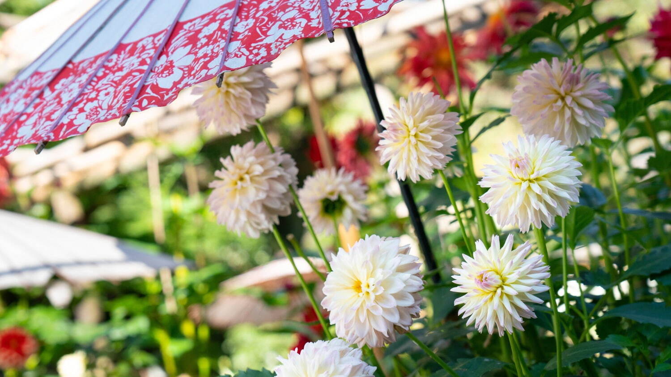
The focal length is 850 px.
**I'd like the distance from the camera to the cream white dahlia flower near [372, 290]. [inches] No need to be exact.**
Roughly 36 inches from the viewpoint.

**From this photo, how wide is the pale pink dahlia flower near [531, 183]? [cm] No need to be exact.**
Probably around 11 centimetres.

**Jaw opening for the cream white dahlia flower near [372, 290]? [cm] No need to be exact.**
Approximately 12 centimetres.

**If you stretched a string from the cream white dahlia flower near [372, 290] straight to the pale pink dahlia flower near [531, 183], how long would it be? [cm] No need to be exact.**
About 21 centimetres, straight-line.

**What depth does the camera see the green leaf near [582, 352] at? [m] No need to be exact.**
0.96 metres from the camera.

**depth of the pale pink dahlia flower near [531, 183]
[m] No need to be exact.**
The depth is 0.92 metres.

